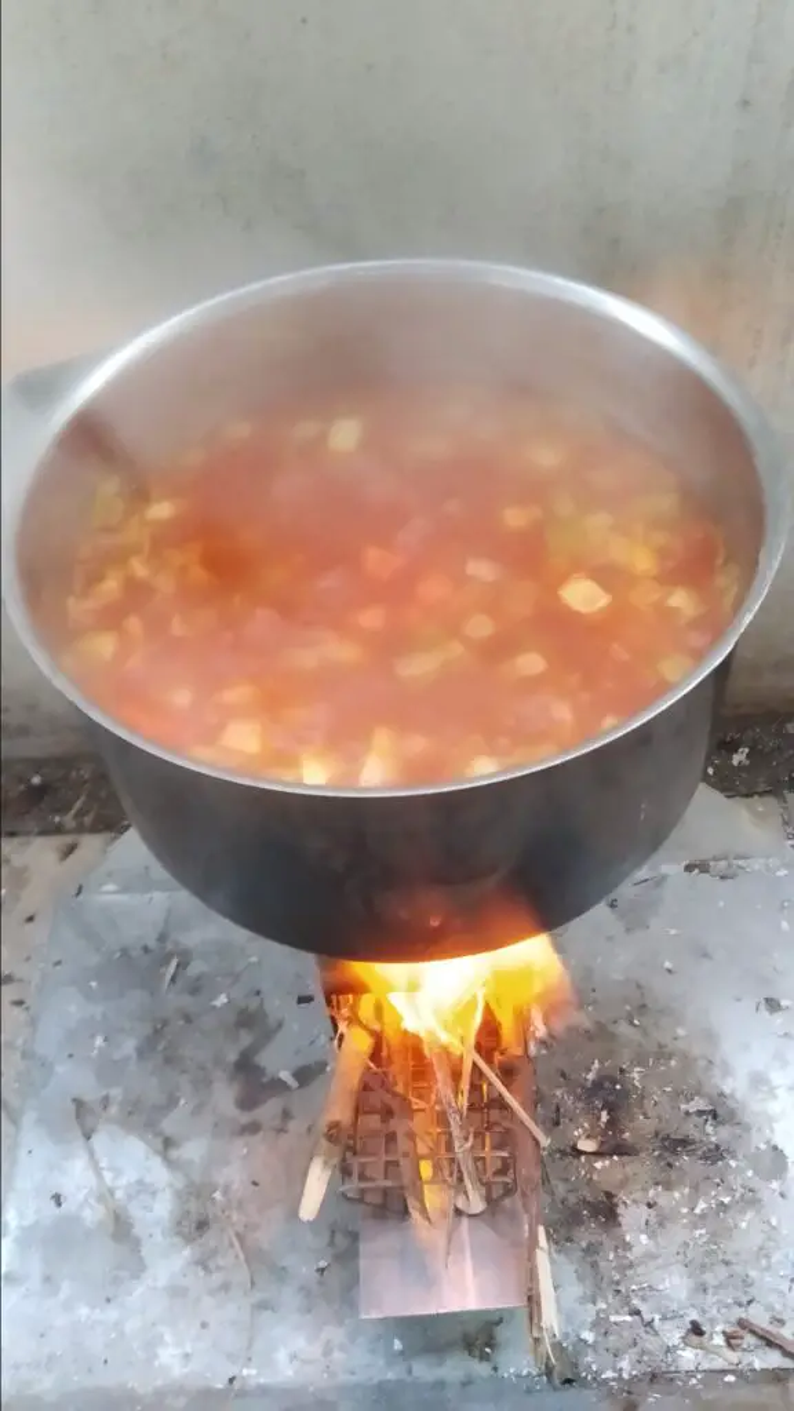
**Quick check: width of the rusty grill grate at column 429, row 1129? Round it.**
11 cm

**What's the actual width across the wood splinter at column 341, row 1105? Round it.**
2 cm

